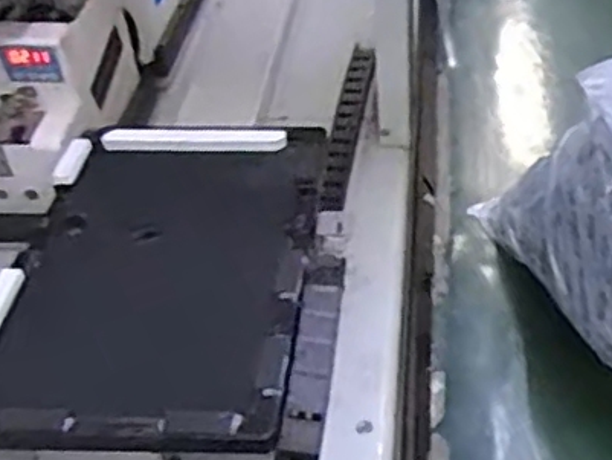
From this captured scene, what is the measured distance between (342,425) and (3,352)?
20.9 cm

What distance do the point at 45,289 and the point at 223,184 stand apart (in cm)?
14.3

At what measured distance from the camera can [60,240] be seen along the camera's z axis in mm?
612

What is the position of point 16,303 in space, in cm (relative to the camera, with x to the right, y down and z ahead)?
(-17.9, 4.5, 57.0)

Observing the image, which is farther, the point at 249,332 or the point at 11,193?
the point at 11,193

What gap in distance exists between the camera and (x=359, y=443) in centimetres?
57.2

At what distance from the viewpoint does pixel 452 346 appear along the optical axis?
564 mm

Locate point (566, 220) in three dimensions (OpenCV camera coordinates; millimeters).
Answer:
(156, -5, 511)

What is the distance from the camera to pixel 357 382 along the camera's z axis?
23.49 inches

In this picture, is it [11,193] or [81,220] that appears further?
[11,193]

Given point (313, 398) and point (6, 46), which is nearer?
point (313, 398)

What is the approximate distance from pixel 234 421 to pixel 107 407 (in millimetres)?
72

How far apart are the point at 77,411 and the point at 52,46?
285 mm

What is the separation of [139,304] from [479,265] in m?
0.23

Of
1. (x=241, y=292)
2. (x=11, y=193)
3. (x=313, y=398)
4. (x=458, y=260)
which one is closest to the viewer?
(x=313, y=398)

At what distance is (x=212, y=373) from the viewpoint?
20.29 inches

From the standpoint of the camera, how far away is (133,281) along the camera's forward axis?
23.07 inches

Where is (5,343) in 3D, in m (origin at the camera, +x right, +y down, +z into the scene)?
(-0.178, 0.067, 0.549)

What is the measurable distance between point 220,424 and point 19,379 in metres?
0.12

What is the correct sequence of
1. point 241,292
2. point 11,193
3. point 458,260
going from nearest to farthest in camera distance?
point 241,292
point 458,260
point 11,193

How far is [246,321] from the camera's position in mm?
540

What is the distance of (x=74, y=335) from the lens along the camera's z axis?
1.820ft

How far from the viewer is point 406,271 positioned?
2.478 ft
